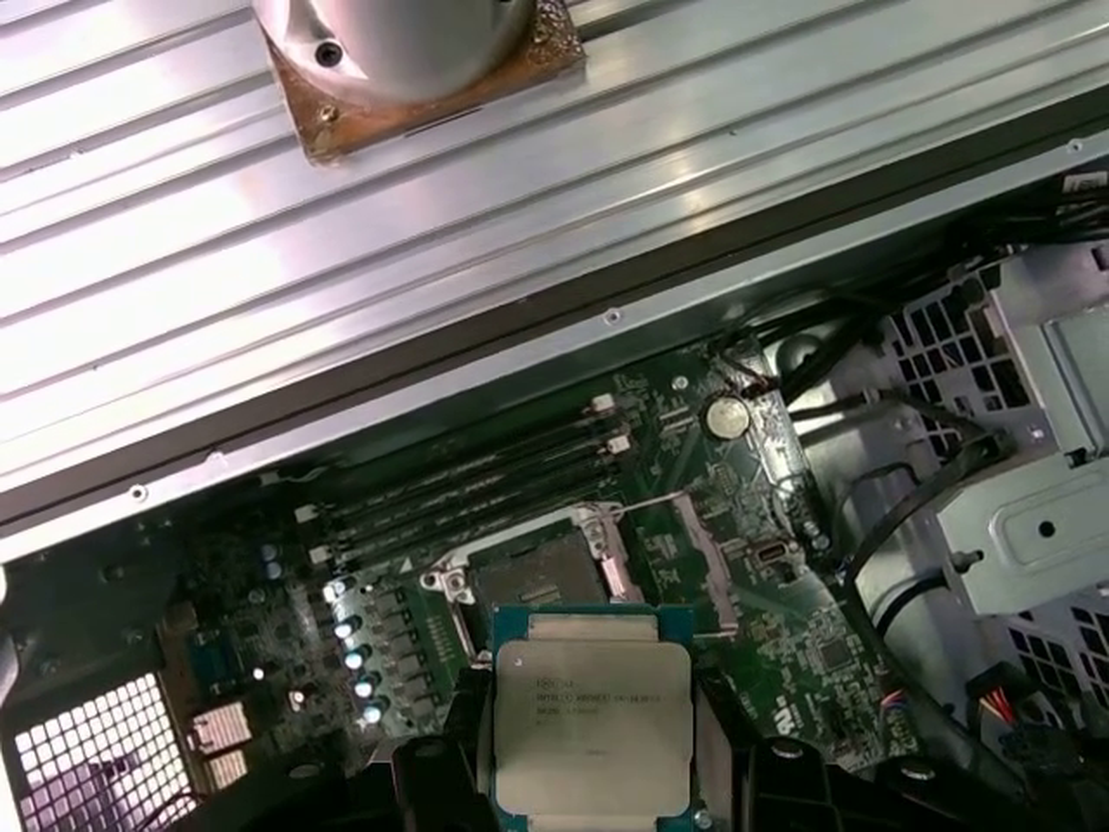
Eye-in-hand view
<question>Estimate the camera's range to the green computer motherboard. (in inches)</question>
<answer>Looks like 12.9 inches.</answer>
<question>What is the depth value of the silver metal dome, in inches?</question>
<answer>I'd estimate 12.8 inches.</answer>
